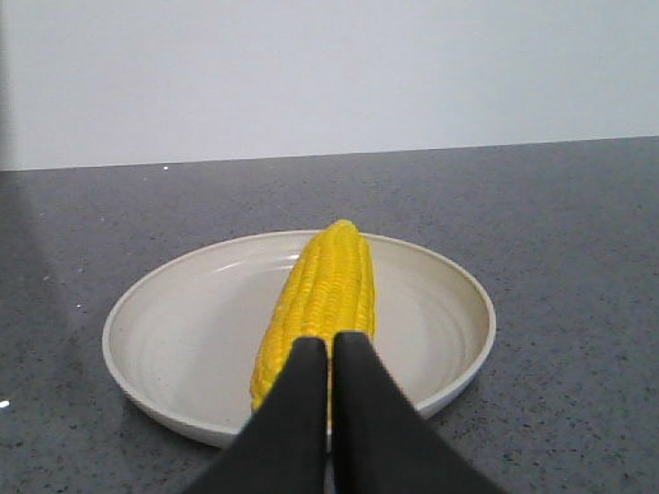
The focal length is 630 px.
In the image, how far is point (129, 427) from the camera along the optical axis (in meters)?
0.283

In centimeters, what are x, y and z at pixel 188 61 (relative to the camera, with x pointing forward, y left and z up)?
(63.9, 14.5, 19.1)

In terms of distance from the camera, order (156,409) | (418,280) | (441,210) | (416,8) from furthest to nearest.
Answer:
(416,8)
(441,210)
(418,280)
(156,409)

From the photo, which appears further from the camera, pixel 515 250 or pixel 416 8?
pixel 416 8

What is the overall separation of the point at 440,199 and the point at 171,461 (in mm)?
343

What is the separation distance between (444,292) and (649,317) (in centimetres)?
11.4

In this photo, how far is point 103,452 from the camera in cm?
27.0

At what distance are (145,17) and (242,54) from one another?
10.0 cm

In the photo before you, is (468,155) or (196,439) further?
(468,155)

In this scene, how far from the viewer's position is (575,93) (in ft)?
2.247

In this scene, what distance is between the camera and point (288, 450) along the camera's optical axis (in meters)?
0.079

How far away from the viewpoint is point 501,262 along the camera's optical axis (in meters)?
0.424

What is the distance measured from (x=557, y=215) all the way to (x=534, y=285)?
0.419 ft

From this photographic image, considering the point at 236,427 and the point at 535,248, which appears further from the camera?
the point at 535,248

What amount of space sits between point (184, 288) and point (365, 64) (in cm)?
37.9

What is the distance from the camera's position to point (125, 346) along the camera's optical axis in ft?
1.019

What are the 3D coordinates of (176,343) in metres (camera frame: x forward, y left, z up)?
(0.325, 0.078, -0.049)

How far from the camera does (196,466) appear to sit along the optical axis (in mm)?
262

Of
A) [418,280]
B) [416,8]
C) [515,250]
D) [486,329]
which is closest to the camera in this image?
[486,329]

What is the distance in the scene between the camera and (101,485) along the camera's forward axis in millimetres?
254

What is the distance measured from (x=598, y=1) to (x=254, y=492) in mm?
701

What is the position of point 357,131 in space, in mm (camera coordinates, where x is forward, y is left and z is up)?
(685, -31, 127)

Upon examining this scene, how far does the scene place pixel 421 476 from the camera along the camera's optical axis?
0.073 meters
